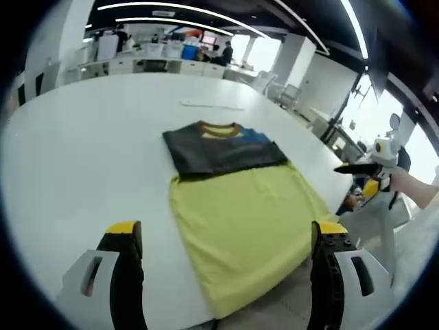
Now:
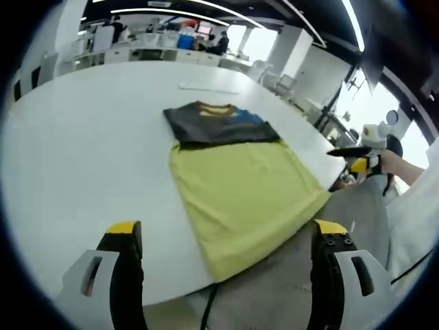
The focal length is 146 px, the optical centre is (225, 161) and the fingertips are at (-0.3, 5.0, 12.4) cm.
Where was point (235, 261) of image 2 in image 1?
[237, 299]
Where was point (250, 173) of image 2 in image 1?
[256, 204]
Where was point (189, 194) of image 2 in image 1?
[190, 235]
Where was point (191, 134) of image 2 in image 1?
[192, 162]
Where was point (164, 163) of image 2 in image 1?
[163, 196]
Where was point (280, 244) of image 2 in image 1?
[284, 278]
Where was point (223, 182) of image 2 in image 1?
[227, 218]
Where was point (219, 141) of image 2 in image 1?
[223, 170]
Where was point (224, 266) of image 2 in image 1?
[225, 304]
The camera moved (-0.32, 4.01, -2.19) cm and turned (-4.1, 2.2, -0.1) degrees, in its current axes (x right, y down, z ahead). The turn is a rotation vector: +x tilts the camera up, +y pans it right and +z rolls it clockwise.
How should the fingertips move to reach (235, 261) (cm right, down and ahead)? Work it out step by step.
In image 1: (237, 299)
Lens distortion: too large to triangulate
Depth ≈ 16.4 cm
Right of the camera ≈ 1.4 cm
Down from the camera ≈ 13.6 cm
Offset = (right, down, depth) - fingertips = (1.4, 13.6, 16.4) - (-0.3, 5.0, 12.4) = (1.7, 8.6, 4.0) cm
Between the fingers? no
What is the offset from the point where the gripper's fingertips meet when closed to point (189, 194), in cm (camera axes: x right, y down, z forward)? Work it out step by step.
In image 1: (190, 235)
Lens distortion: too large to triangulate
Depth ≈ 21.6 cm
Right of the camera ≈ -5.5 cm
Down from the camera ≈ 5.1 cm
Offset = (right, down, depth) - fingertips = (-5.5, 5.1, 21.6) - (-0.3, 5.0, 12.4) = (-5.2, 0.1, 9.2) cm
Between the fingers? no
